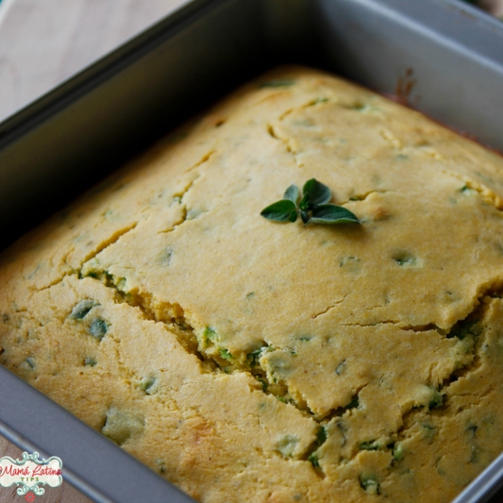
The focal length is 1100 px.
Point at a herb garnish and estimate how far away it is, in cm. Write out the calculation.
Position in the image: (309, 206)
Endpoints: (264, 208), (354, 213)
Apparent size = √((354 − 264)² + (213 − 208)²) = 90 px
Actual size ≈ 3.9 cm
Depth = focal length × actual size / apparent size = 1100 × 3.9 / 90 = 47.7 cm
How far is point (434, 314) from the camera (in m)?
0.46
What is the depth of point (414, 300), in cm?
46.1
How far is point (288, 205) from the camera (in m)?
0.47
